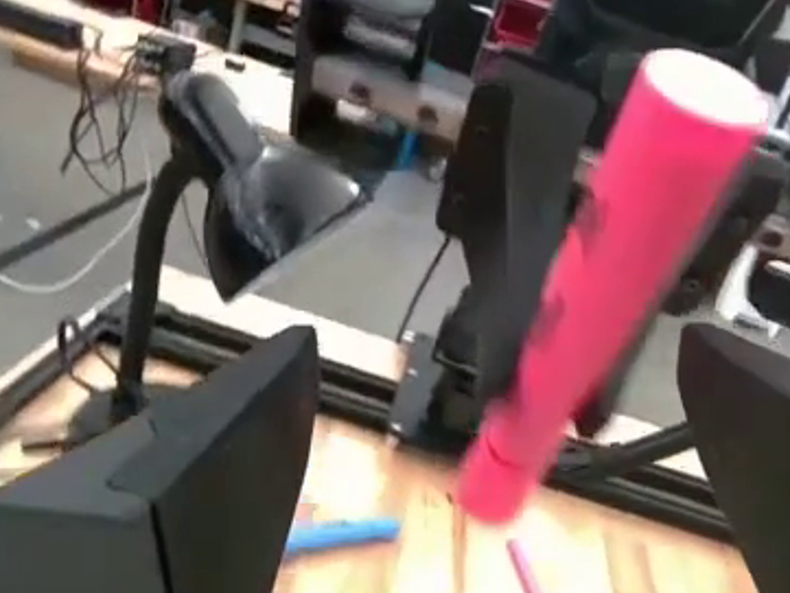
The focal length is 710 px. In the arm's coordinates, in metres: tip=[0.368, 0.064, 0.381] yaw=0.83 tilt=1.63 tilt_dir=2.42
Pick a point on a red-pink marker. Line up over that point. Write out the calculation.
Red-pink marker: pixel (690, 125)
Going straight down, the gripper lands: below the picture
Error right in the picture ≈ 0.013 m
Error up in the picture ≈ -0.001 m
Picture right, in the arm's axes = (cos(yaw), sin(yaw)) = (cos(0.83), sin(0.83)) = (0.675, 0.738)
Picture up, in the arm's axes = (-sin(yaw), cos(yaw)) = (-0.738, 0.675)
Move = error right · picture right + error up · picture up = 0.013 · (0.675, 0.738) + (-0.001) · (-0.738, 0.675) = (0.010, 0.009) m
Target = tip + move = (0.368, 0.064) + (0.010, 0.009) = (0.378, 0.073) m
Length of the move = √(0.010² + 0.009²) = 0.013 m
Lined up already (within 0.02 m)? 0.013 < 0.02, so yes
